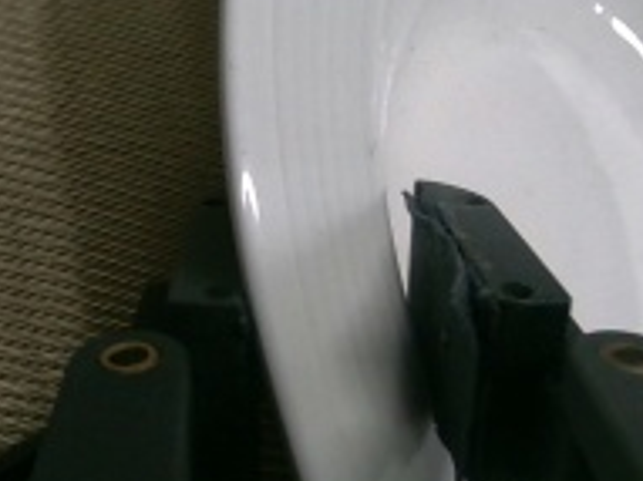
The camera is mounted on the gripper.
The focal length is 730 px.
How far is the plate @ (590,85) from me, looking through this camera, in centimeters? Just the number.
19.0

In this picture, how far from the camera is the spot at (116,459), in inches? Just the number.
2.3

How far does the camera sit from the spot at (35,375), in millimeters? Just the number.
104

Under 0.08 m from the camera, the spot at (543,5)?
No

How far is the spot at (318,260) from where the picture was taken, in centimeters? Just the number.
8.5

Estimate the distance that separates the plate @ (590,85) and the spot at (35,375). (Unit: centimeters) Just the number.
15.1

